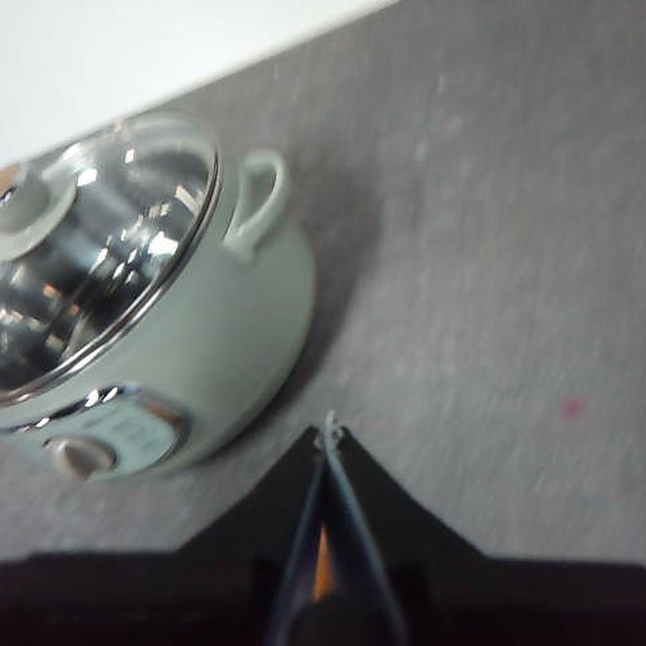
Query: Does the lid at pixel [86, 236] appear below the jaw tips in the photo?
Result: No
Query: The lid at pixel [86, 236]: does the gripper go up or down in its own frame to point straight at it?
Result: Down
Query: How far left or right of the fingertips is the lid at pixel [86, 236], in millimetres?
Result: 176 mm left
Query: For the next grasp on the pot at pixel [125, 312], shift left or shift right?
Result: Left
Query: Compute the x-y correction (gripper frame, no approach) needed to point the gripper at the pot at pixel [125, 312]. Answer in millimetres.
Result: 109 mm left, then 40 mm down
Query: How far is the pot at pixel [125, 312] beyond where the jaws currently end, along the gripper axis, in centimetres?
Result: 18.6 cm
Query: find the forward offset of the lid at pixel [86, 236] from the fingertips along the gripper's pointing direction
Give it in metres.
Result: 0.317 m
